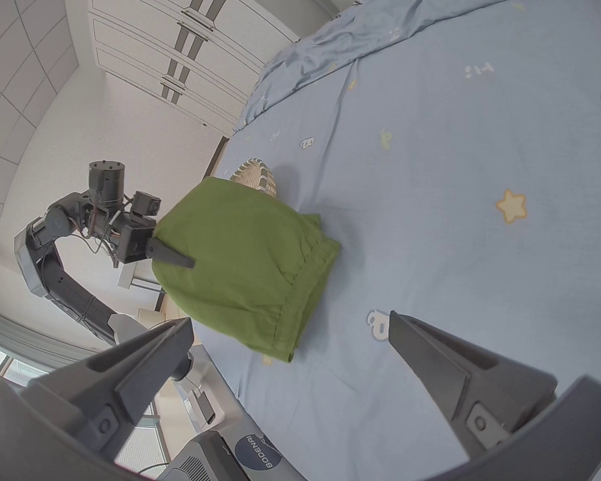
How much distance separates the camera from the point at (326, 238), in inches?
roughly 12.4 in

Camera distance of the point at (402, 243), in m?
roughly 0.263 m

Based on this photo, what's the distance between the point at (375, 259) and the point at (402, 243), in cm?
roughly 4.3 cm

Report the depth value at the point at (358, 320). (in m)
roughly 0.275 m

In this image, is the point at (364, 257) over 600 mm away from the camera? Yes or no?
no

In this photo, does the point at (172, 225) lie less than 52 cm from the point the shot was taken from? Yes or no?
yes

